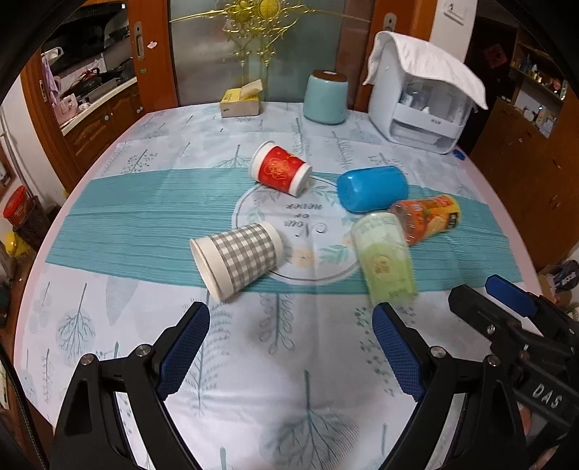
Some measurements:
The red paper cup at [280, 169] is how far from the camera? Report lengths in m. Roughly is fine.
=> 0.30 m.
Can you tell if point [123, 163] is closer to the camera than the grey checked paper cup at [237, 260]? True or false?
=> False.
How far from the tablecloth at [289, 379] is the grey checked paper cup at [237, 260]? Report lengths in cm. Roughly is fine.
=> 13 cm.
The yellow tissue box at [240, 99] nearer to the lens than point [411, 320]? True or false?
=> False.
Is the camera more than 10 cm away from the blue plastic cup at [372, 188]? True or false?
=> True.
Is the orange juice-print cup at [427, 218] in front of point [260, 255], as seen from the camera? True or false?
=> False.
